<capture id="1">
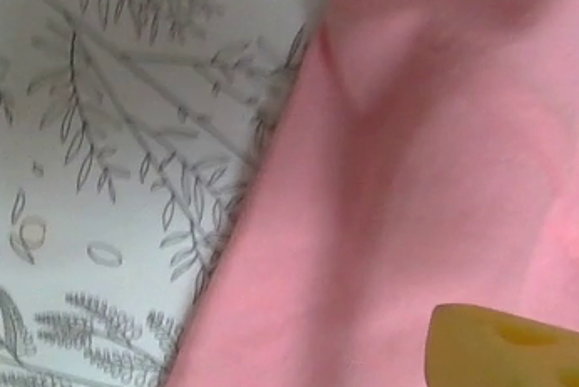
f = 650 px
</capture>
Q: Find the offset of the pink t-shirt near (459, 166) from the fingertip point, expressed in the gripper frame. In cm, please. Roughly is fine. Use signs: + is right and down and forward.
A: (5, 0, 4)
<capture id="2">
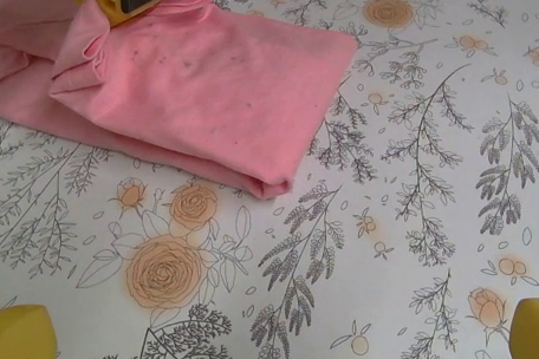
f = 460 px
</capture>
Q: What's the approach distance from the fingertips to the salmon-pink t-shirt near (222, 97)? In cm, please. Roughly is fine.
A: 19
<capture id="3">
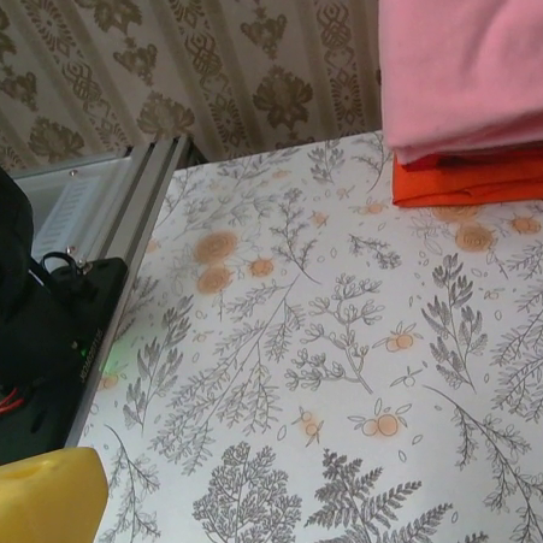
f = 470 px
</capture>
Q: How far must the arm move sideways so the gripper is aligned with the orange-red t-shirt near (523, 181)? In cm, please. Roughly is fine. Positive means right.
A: 15
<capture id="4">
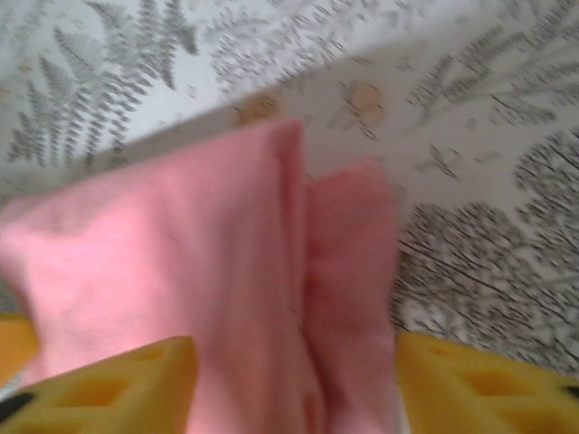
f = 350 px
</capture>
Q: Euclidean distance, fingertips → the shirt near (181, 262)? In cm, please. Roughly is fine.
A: 5
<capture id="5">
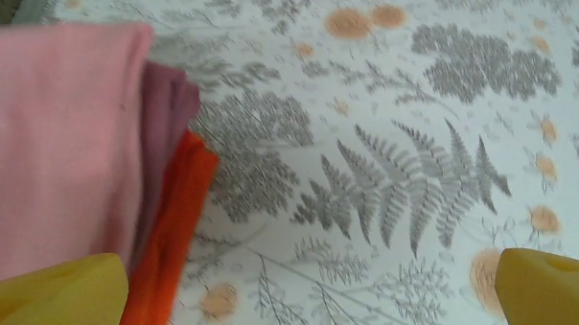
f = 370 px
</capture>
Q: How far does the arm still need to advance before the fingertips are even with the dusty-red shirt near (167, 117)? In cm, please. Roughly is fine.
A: 11
